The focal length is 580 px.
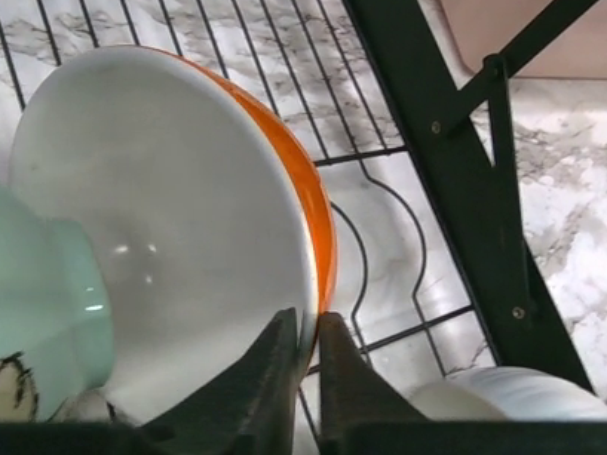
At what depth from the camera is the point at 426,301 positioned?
0.305 meters

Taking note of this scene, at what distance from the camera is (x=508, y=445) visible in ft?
0.105

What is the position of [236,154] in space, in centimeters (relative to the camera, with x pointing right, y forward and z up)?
(-1.8, 16.1, 2.0)

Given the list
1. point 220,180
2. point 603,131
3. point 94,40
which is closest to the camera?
point 220,180

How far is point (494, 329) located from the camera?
0.272 meters

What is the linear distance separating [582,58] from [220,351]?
1.068ft

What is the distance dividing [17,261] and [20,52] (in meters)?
0.174

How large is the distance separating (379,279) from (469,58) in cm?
16.6

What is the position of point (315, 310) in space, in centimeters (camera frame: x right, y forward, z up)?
(0.3, 14.2, -2.0)

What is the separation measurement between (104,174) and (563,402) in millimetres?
163

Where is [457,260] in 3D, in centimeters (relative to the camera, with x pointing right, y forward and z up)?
(7.8, 28.8, -1.6)

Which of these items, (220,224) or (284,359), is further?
(220,224)

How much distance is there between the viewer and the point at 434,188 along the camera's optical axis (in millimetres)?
292

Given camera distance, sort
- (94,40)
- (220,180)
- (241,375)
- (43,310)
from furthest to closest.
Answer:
(94,40) → (220,180) → (43,310) → (241,375)

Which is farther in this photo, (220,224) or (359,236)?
(359,236)

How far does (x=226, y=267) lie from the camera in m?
0.181

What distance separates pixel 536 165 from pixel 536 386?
22.4cm

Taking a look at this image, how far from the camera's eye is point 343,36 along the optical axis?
351 mm

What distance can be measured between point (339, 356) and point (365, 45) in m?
0.243

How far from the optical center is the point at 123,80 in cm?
16.1

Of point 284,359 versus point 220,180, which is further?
point 220,180

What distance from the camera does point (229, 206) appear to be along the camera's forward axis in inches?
6.78

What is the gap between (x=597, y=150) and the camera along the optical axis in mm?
406
